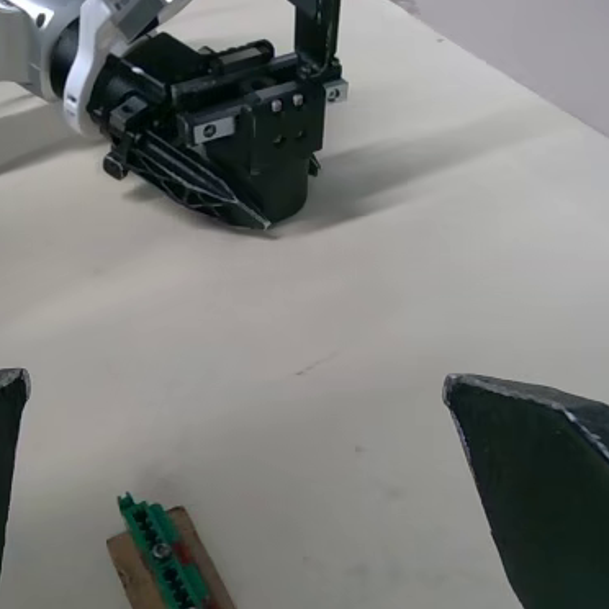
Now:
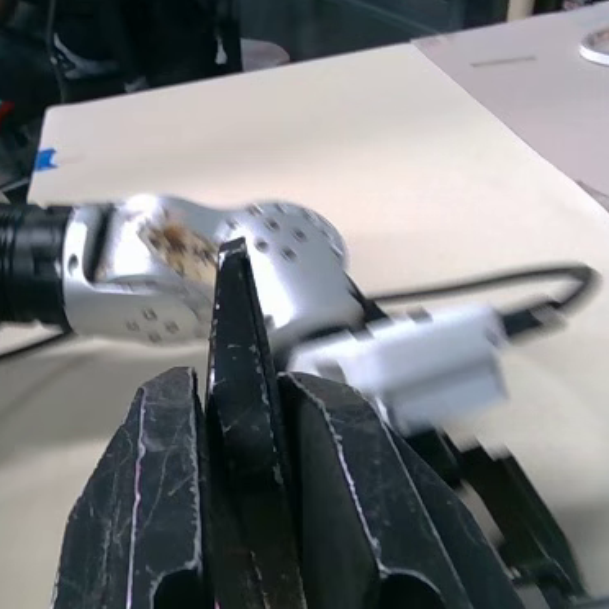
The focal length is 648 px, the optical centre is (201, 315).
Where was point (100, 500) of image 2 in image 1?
on the gripper
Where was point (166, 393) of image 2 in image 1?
on the gripper
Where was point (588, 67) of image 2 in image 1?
out of view
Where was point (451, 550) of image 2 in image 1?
on the gripper
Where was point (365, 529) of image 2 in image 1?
on the gripper
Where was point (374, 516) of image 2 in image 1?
on the gripper
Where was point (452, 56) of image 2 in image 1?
out of view
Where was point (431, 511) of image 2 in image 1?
on the gripper
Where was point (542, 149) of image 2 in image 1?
out of view
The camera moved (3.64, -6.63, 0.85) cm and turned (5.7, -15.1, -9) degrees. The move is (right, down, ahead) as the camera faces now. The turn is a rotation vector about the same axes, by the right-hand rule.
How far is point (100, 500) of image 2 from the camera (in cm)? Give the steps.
In image 1: it moves with the camera, so can't triangulate
Estimated depth ≈ 6.7 cm
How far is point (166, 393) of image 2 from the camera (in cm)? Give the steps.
In image 1: it moves with the camera, so can't triangulate
Estimated depth ≈ 8.2 cm
